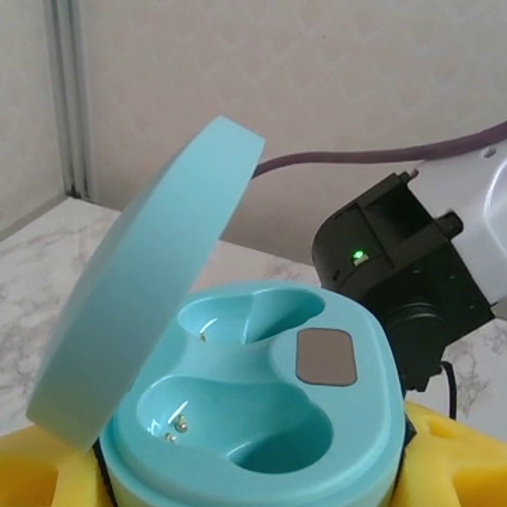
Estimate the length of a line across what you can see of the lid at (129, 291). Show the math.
Physical size ~ 4.7 cm
Endpoints: (48, 429), (230, 121)
Apparent size = sqrt((230 - 48)**2 + (429 - 121)**2) = 358 px
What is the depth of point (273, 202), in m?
0.806
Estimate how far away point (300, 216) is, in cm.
80.1
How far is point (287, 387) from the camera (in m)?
0.084
